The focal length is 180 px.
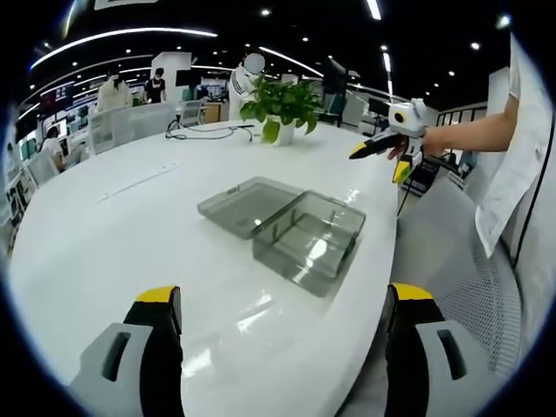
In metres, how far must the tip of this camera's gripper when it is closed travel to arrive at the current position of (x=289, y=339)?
0.087

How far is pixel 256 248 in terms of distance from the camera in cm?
22.4

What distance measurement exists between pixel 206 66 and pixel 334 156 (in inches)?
215.93

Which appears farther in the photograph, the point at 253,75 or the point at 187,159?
the point at 253,75

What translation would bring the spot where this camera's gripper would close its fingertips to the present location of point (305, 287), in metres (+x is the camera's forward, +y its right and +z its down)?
(0.095, 0.025, 0.041)

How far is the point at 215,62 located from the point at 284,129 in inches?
210.00

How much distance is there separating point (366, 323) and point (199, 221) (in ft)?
0.960

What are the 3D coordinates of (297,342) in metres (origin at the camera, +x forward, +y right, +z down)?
(0.150, 0.016, 0.140)

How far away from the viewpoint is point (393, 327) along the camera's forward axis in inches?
2.54

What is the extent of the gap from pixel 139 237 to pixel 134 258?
0.148 feet

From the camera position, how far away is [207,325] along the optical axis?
15.1cm

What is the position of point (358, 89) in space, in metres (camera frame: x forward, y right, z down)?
(4.470, 2.370, -3.675)

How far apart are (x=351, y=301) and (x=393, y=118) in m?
0.348

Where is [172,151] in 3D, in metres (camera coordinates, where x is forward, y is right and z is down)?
(0.575, -0.411, -0.208)

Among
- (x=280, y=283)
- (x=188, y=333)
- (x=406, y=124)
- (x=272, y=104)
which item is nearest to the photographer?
(x=188, y=333)

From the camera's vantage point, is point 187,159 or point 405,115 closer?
point 405,115

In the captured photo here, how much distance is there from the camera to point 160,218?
27.6 cm

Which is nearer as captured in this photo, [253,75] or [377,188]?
[377,188]

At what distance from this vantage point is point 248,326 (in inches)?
6.31

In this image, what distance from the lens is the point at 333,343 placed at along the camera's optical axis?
0.150m

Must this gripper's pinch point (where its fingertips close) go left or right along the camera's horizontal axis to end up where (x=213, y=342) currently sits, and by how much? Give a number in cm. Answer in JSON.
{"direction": "left", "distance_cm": 7.3}

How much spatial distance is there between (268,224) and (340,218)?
134 mm

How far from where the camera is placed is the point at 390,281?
0.239 meters

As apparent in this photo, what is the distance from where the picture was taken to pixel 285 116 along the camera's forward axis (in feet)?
2.130

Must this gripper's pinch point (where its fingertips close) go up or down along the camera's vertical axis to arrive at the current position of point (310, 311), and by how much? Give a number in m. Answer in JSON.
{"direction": "down", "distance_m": 0.061}

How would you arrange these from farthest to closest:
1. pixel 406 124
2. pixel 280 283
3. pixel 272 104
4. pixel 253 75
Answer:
pixel 253 75, pixel 272 104, pixel 406 124, pixel 280 283

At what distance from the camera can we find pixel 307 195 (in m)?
0.325
